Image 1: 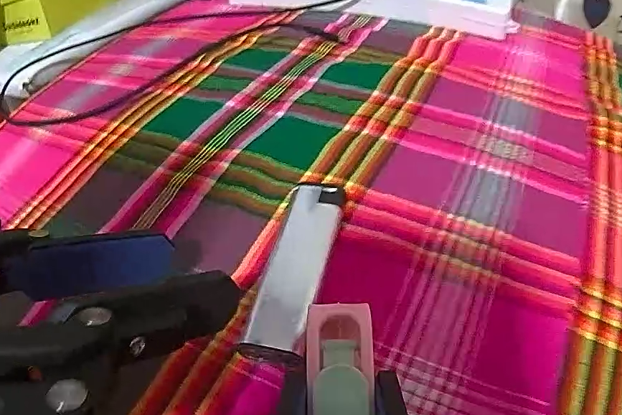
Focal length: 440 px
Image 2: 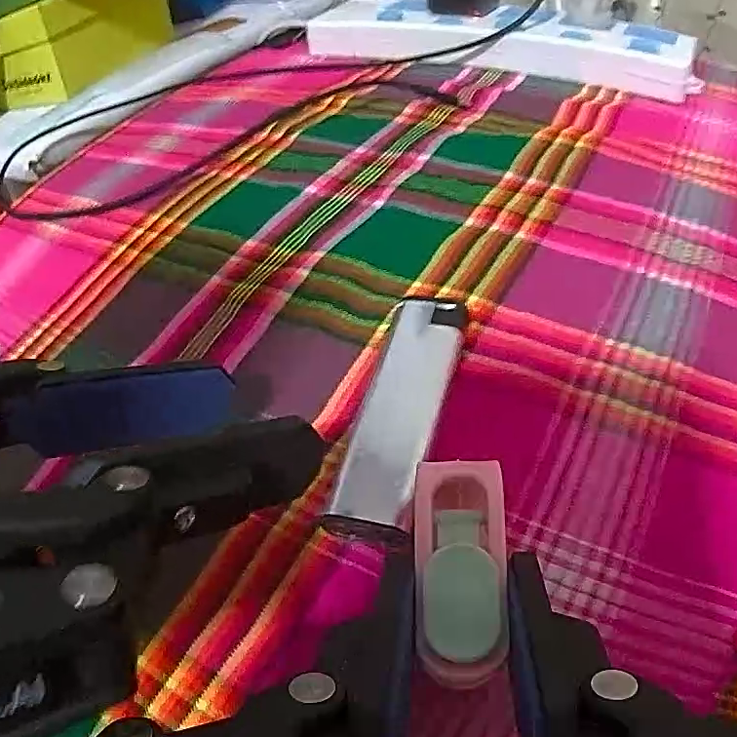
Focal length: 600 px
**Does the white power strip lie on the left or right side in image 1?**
Right.

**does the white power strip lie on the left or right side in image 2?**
Right.

